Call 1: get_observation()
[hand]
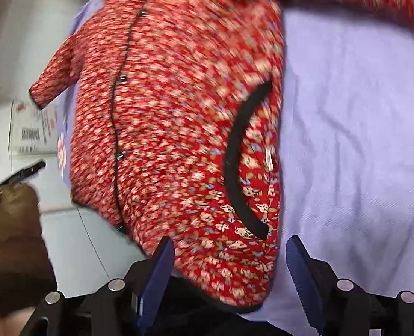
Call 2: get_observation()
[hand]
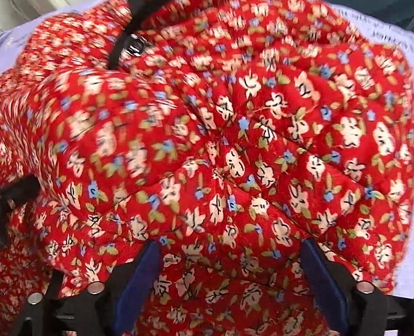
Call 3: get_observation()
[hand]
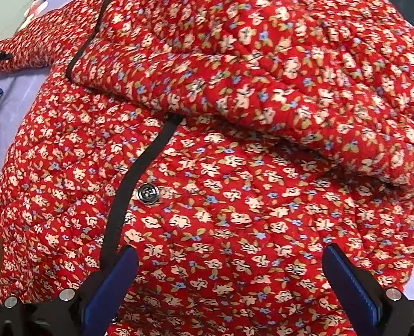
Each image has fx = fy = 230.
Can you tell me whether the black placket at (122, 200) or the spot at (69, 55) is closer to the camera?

black placket at (122, 200)

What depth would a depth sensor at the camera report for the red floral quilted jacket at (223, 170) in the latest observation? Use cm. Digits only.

18.3

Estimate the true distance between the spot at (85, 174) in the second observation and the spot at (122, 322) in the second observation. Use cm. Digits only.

7.7

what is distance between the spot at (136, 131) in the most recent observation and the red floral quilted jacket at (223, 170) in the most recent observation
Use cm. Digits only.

8.7

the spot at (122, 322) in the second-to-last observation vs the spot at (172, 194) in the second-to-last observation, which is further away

spot at (172, 194) in the second-to-last observation

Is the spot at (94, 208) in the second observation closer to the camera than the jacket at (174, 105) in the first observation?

Yes

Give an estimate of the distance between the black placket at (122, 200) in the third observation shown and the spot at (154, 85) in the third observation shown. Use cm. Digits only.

9.7

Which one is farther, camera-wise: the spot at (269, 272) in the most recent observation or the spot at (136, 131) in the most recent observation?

spot at (136, 131) in the most recent observation

